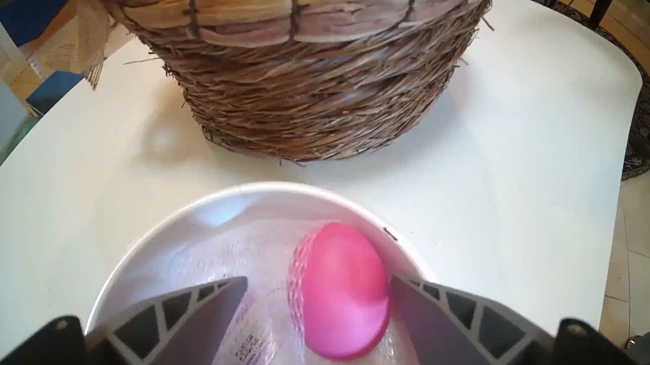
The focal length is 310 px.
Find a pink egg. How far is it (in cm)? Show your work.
Location: (339, 292)
Edges: (326, 222), (351, 359)
Size in pixels = sqrt((351 - 326)^2 + (359 - 222)^2) = 139 px
True size: about 5.5 cm
Distance from the camera = focal length * true size / size in pixels = 310 * 5.5 / 139 = 12.3 cm
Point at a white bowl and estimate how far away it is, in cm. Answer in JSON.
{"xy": [163, 228], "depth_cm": 12.9}
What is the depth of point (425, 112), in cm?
20.1
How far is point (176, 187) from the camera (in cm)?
19.8
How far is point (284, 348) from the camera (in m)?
0.132
